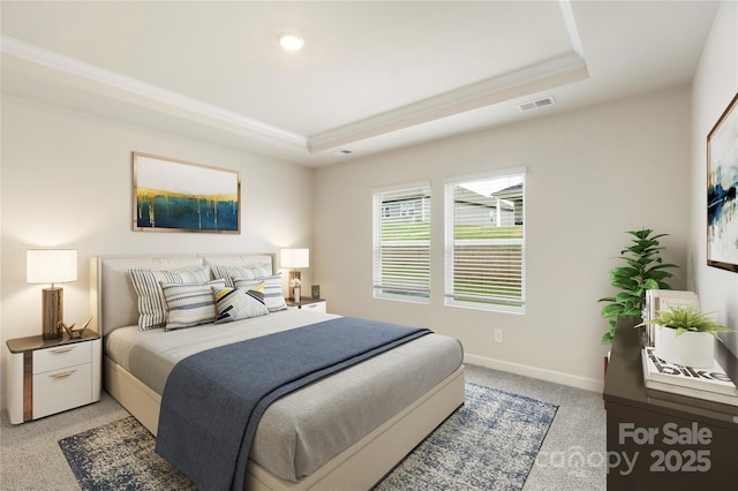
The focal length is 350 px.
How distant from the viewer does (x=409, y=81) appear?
9.53 feet

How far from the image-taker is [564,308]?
126 inches

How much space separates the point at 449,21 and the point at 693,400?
7.15ft

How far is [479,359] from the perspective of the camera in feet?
12.1

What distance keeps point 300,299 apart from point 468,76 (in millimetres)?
3232

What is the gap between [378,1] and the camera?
1.97m

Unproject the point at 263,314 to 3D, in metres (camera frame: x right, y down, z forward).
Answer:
(-1.03, 0.67, 3.43)

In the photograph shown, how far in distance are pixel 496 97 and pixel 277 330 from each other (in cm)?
264

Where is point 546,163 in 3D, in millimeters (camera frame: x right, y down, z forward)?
(1643, -765, 3277)

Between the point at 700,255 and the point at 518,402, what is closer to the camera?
the point at 700,255

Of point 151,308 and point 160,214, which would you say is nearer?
point 151,308

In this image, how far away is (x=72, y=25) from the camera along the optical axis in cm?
218

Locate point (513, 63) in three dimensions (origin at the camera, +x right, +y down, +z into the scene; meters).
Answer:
(1.08, -1.36, 2.64)

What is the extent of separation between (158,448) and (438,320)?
2.85 meters

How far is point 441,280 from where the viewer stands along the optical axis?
3996mm

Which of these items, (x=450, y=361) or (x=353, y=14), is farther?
(x=450, y=361)

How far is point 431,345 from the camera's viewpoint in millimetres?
2527

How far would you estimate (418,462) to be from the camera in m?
2.08

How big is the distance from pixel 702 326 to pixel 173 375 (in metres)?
2.46

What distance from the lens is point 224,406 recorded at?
5.48 feet

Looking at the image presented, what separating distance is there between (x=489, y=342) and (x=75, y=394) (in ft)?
11.9

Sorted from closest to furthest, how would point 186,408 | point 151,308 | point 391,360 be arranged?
point 186,408, point 391,360, point 151,308

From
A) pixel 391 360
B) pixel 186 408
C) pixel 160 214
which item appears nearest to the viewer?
pixel 186 408
